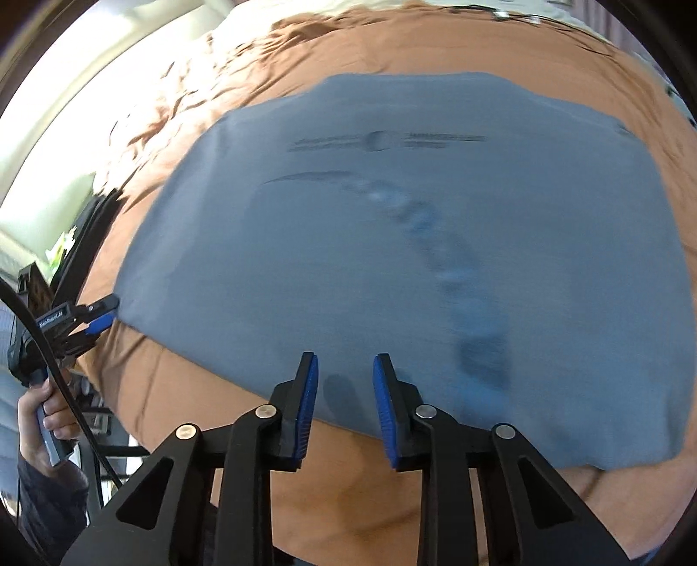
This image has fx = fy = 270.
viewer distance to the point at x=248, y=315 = 6.6 in.
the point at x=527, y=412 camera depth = 3.9 in.
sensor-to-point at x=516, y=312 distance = 4.6 in.
